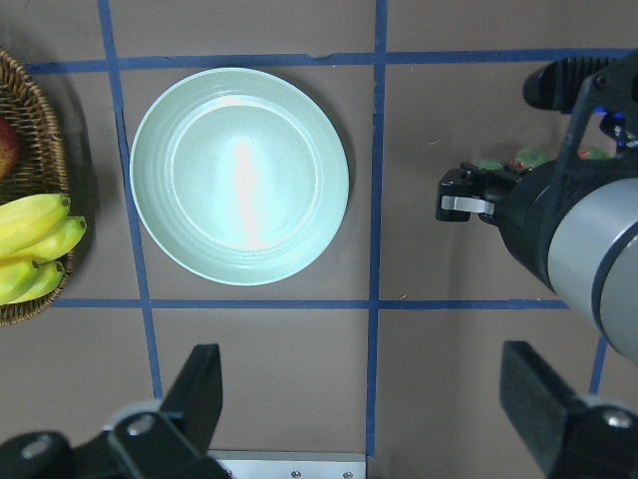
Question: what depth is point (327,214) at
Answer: 43.6 centimeters from the camera.

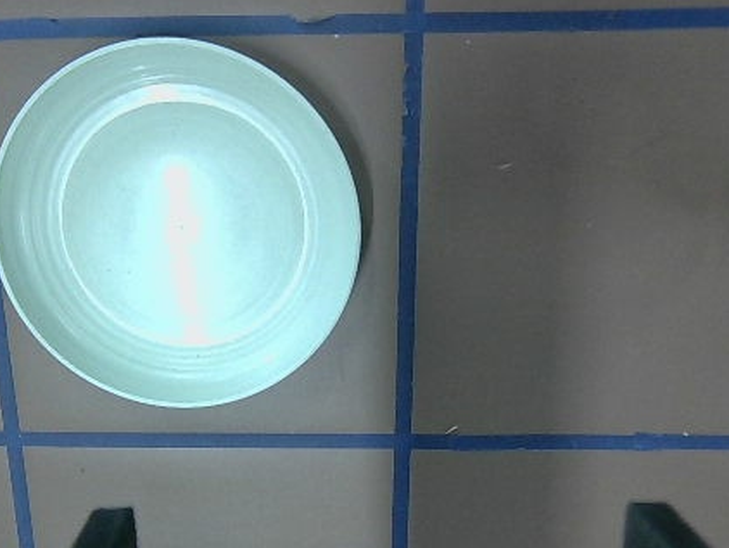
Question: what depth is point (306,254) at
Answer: 44.5 centimeters from the camera.

